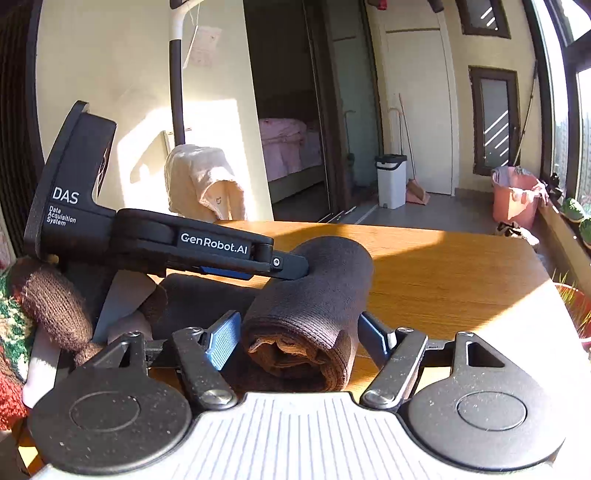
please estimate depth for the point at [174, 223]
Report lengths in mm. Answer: Roughly 118 millimetres from the viewpoint.
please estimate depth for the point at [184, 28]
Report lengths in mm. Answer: Roughly 578 millimetres from the viewpoint.
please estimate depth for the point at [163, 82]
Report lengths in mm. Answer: Roughly 614 millimetres from the viewpoint.
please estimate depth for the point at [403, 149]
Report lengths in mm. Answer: Roughly 2152 millimetres from the viewpoint.
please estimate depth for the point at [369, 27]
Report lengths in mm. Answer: Roughly 1788 millimetres from the viewpoint.
